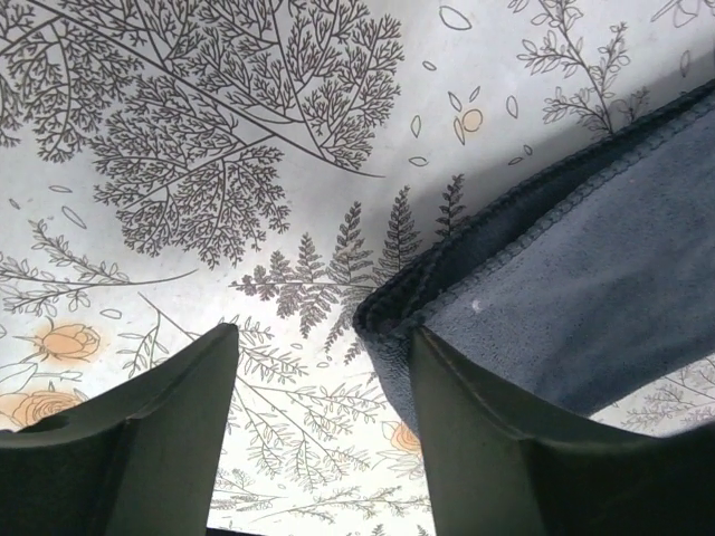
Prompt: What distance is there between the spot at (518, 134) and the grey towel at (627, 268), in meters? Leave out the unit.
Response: 0.079

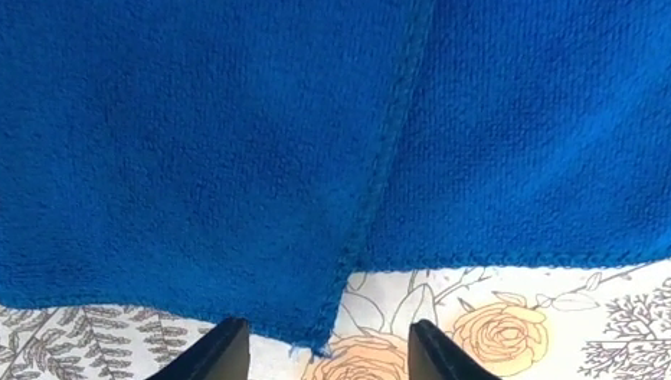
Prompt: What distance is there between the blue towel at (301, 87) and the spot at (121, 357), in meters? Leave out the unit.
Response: 0.103

